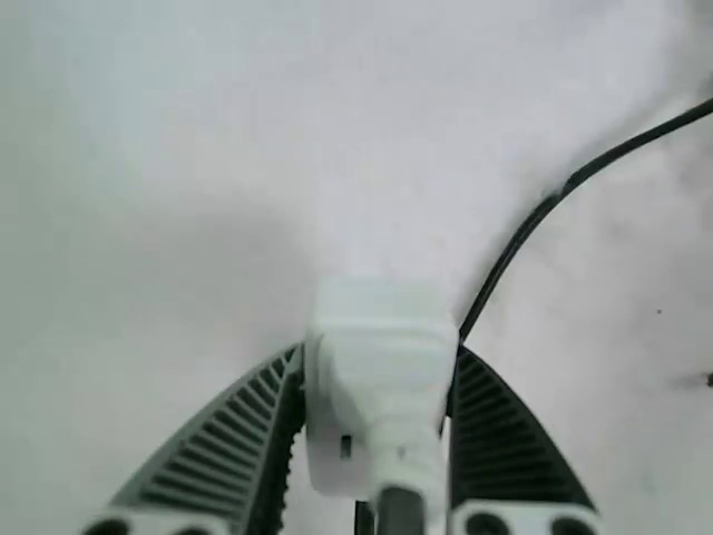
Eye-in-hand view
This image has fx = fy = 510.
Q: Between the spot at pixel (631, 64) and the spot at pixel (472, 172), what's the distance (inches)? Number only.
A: 2.0
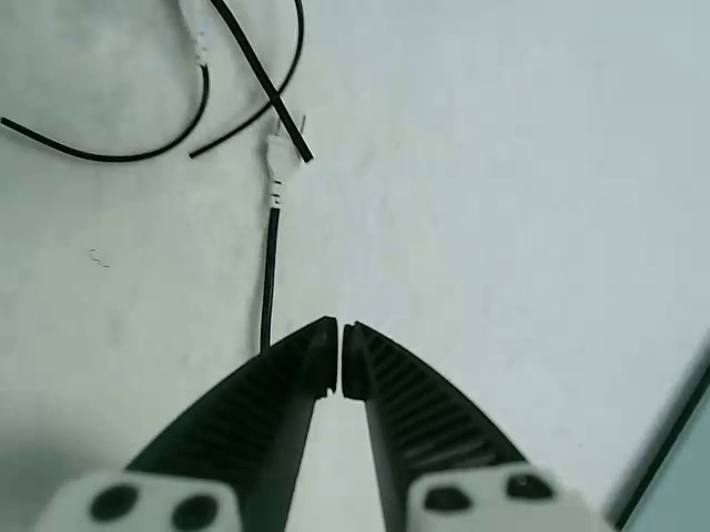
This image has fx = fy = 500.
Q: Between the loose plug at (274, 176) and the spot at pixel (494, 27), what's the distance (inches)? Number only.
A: 6.4
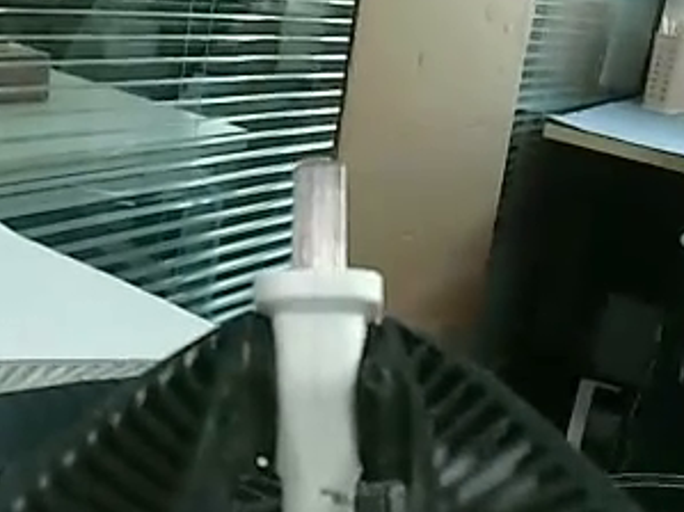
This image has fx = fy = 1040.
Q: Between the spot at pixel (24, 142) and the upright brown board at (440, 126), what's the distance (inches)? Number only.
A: 23.3
